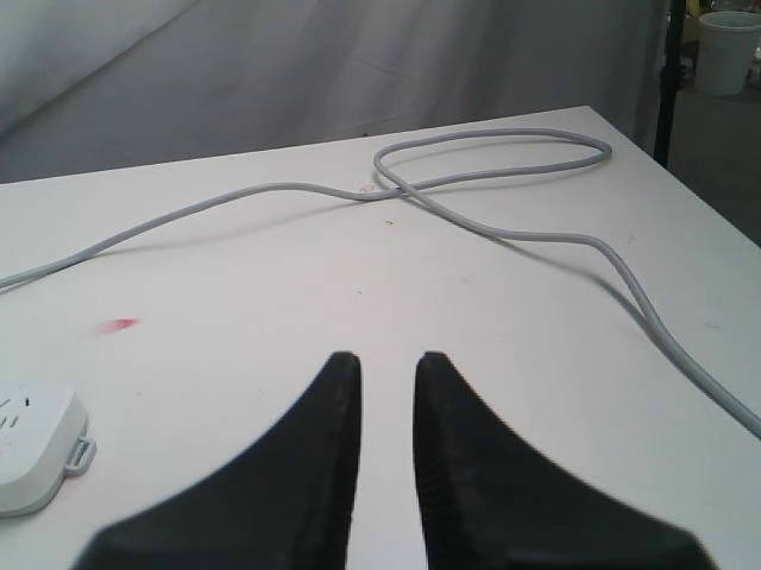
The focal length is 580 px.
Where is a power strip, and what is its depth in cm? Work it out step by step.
Position in the image: (36, 445)
Edges: (48, 387), (48, 504)
Size in pixels = 504 - 387 = 117 px
Real size ~ 6.1 cm
Depth = focal length * real size / size in pixels = 580 * 6.1 / 117 = 30.2 cm
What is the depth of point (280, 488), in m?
0.07
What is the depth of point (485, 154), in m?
0.60
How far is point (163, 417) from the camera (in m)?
0.35
